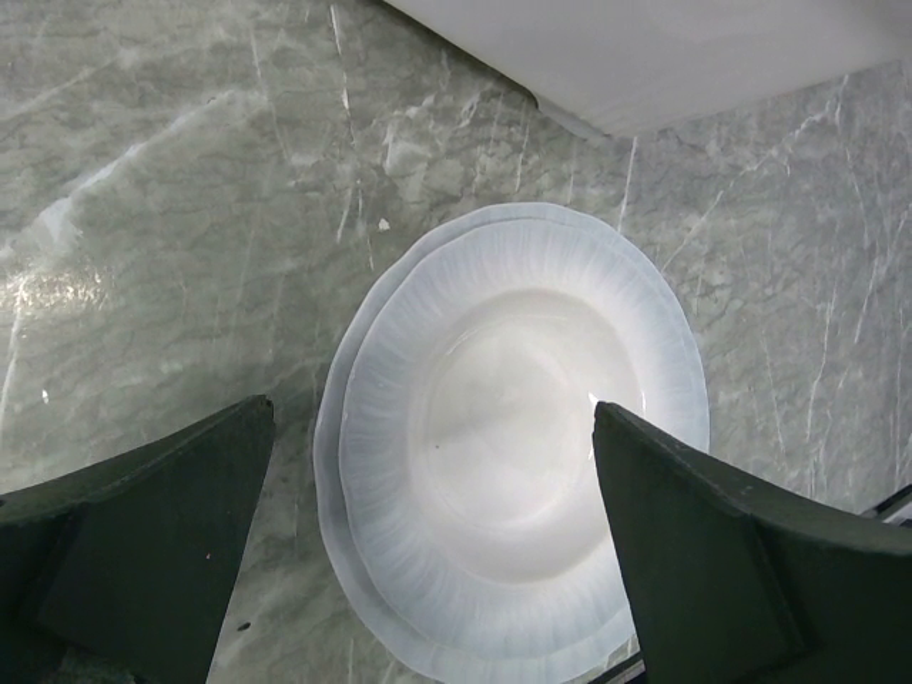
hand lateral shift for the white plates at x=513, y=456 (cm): right by 3.3
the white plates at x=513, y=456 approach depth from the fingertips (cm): 4.5
